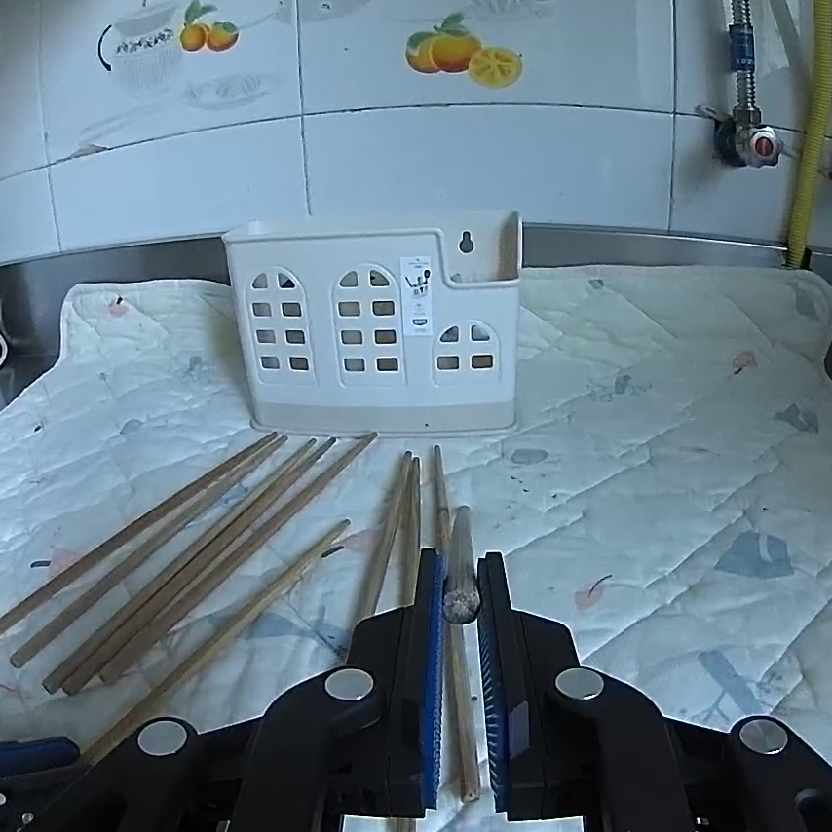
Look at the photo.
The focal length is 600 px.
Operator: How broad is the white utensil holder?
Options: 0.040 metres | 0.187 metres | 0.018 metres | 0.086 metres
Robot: 0.187 metres
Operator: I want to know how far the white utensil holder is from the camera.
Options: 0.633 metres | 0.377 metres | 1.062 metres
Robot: 0.377 metres
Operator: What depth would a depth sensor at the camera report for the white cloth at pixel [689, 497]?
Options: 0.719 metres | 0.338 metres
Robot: 0.338 metres
